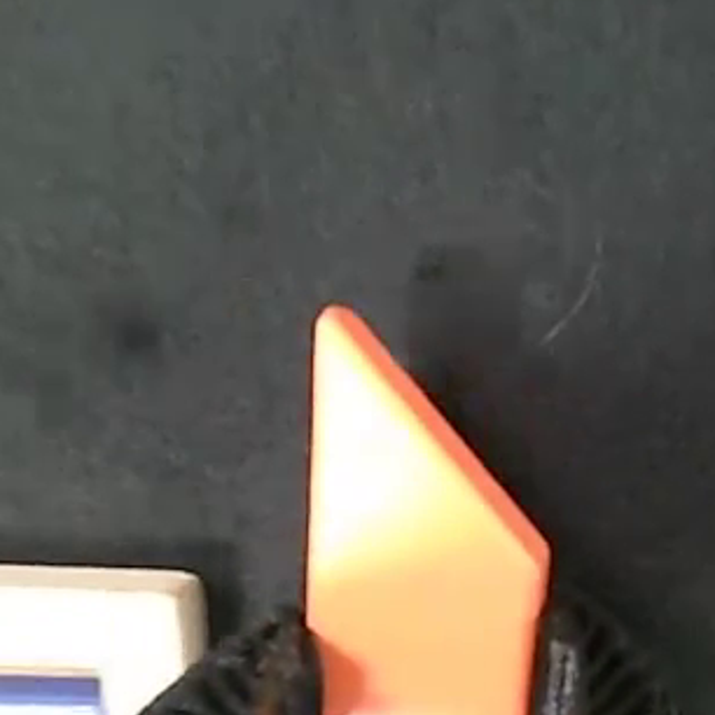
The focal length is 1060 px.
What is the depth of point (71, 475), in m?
0.140
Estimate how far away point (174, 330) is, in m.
0.133
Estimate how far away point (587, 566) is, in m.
0.135
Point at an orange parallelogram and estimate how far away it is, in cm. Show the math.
Pixel: (424, 557)
Edge pixels: (312, 627), (534, 634)
Size in pixels = sqrt((534 - 312)**2 + (634 - 627)**2) = 222 px
Physical size ~ 2.7 cm
Distance = focal length * physical size / size in pixels = 1060 * 2.7 / 222 = 12.9 cm
